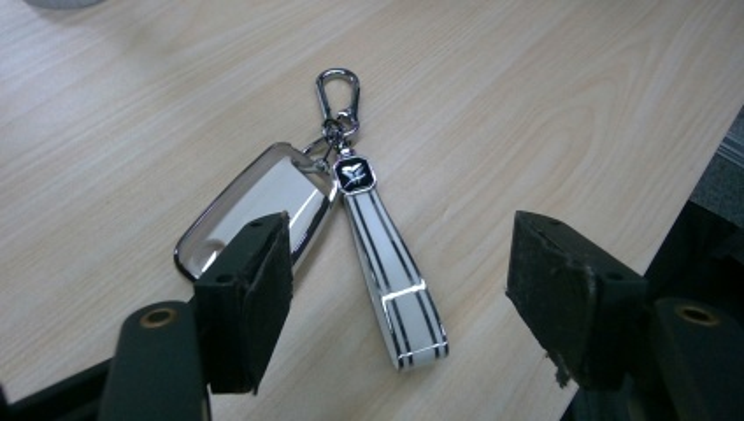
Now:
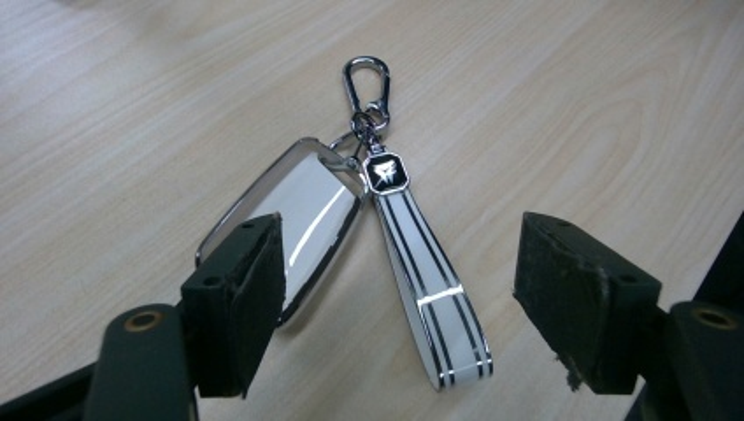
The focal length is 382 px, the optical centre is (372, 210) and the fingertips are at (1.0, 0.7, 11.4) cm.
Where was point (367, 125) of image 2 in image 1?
[336, 131]
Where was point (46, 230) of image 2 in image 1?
[32, 232]
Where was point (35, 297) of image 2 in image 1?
[20, 294]
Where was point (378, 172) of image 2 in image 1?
[347, 174]
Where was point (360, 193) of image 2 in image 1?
[329, 194]
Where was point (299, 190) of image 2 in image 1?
[272, 191]
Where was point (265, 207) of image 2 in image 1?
[240, 208]
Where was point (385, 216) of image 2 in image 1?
[352, 214]
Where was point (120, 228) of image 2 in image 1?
[103, 229]
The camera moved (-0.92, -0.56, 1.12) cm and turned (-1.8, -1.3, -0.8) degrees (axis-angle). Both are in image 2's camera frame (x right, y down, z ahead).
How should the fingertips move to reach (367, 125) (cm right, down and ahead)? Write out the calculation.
Same point in image 1: (336, 131)
Lens distortion: small
Without the rotation = (336, 131) rotated by (1.8, 1.3, 0.8) degrees = (346, 118)
Shift in x = 346 − 367 = -21 px
Pixels from centre = 346 − 372 = -26 px
Depth = (focal length × move right − pixels from centre × move ahead) ÷ shift = (382 × (-0.92) − (-26) × 1.12) ÷ (-21) = (-351.44 − (-29.12)) ÷ (-21) = -322.32 ÷ (-21) = 15.3 cm
Right of the camera = (x − centre x) × depth ÷ focal length = (367 − 372) × 15.3 ÷ 382 = -0.2 cm
Down from the camera = (y − centre y) × depth ÷ focal length = (125 − 210) × 15.3 ÷ 382 = -3.4 cm
From the fingertips = (right, down, depth) − fingertips = (-0.2, -3.4, 15.3) − (1.0, 0.7, 11.4) = (-1.2, -4.1, 3.9) cm
Between the fingers? no
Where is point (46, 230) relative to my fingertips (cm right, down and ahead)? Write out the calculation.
Same point in image 1: (32, 232)
Lens distortion: small
Without the rotation = (32, 232) rotated by (1.8, 1.3, 0.8) degrees = (47, 215)
Shift in y = 215 − 230 = -15 px
Pixels from centre = 215 − 210 = 5 px
Depth = (focal length × move down − pixels from centre × move ahead) ÷ shift = (382 × (-0.56) − 5 × 1.12) ÷ (-15) = (-213.92 − 5.6) ÷ (-15) = -219.52 ÷ (-15) = 14.6 cm
Right of the camera ≈ -12.6 cm
Down from the camera ≈ 0.8 cm
From the fingertips = (right, down, depth) − fingertips = (-12.6, 0.8, 14.6) − (1.0, 0.7, 11.4) = (-13.6, 0.1, 3.2) cm
Between the fingers? no
